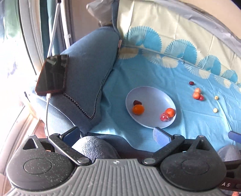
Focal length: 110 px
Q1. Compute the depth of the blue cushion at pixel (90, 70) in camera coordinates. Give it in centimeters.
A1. It's about 33.7 centimeters away.

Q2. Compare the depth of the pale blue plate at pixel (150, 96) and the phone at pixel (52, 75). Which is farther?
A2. The pale blue plate is further.

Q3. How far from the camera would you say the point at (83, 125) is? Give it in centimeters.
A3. The depth is 28.2 centimeters.

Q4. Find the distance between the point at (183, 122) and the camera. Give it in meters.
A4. It's 0.371 meters away.

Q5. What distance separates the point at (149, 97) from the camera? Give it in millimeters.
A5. The depth is 436 millimeters.

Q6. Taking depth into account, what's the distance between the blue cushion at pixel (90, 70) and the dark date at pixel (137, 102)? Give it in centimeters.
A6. That's roughly 19.5 centimeters.

